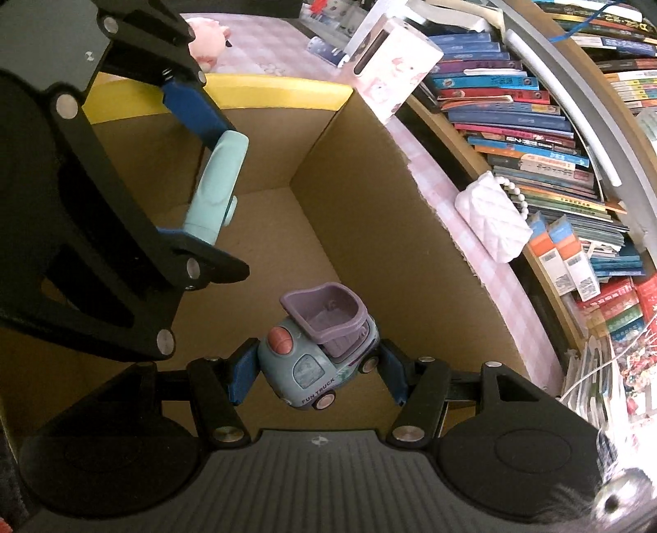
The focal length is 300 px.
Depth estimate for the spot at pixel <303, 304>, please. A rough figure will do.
13 centimeters.
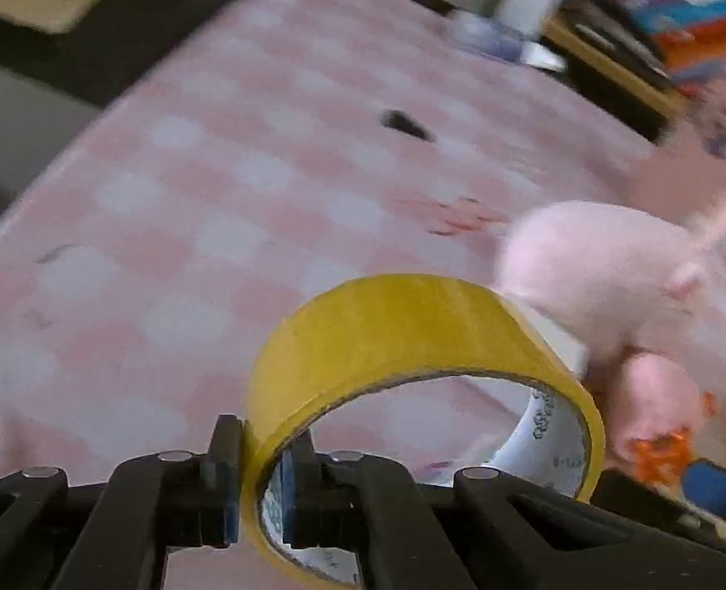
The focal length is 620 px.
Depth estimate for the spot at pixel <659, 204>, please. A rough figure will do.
43 centimeters.
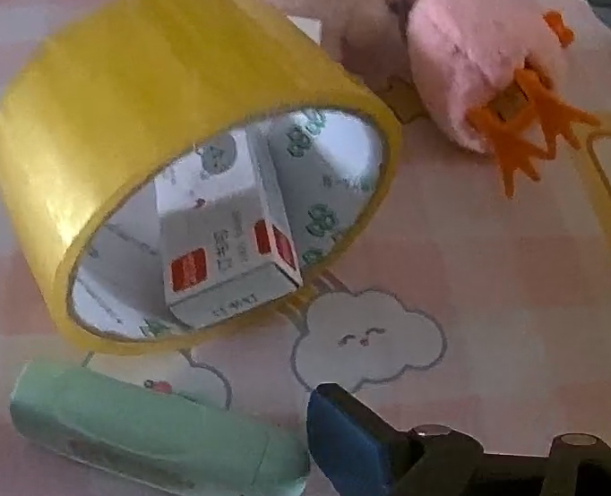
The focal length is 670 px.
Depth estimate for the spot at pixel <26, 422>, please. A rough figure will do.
13 centimeters.
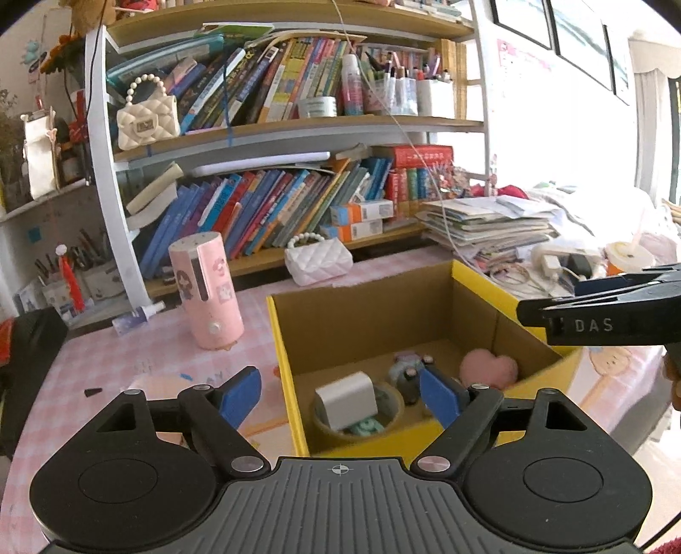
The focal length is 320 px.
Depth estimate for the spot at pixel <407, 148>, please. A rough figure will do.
80 centimeters.
